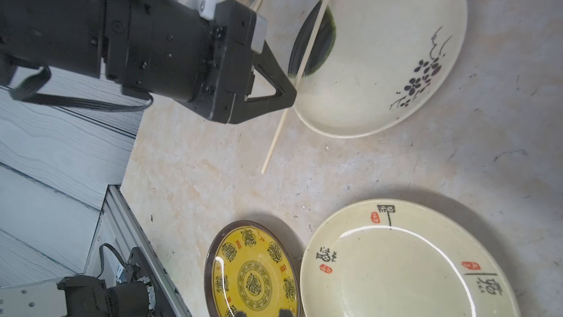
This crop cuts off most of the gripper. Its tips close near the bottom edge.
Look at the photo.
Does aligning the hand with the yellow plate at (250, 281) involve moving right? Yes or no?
No
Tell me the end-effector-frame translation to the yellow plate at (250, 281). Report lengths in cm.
Left by 1.8 centimetres, down by 14.3 centimetres and forward by 14.5 centimetres
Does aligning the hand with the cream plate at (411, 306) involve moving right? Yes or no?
Yes
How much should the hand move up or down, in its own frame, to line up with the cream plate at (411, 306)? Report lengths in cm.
Down by 7.8 centimetres
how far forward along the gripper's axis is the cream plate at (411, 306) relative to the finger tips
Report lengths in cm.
6.5 centimetres
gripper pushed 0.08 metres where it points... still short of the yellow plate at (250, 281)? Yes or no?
Yes
